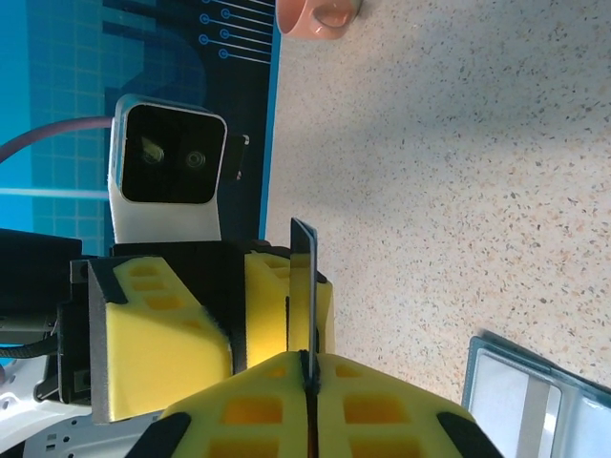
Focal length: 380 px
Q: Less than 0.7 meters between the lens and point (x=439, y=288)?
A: Yep
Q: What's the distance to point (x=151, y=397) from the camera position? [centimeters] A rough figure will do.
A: Maybe 10 centimeters.
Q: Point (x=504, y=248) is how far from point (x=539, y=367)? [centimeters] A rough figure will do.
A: My estimate is 8 centimeters.
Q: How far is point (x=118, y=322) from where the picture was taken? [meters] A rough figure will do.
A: That's 0.10 meters.
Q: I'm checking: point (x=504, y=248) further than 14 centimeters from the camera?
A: Yep
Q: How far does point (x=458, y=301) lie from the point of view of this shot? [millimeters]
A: 306 millimeters, roughly.
